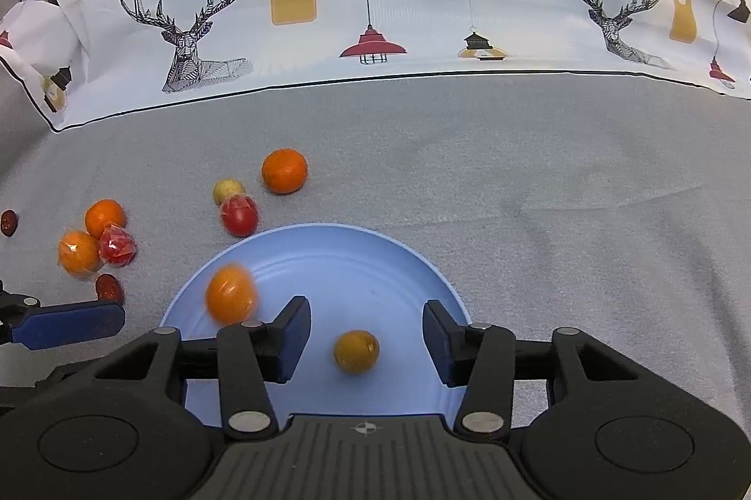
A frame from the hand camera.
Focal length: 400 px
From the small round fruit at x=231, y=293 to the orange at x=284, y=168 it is 128 millimetres.
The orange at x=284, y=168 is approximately 39 millimetres in width.
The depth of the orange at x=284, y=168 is 321 millimetres.
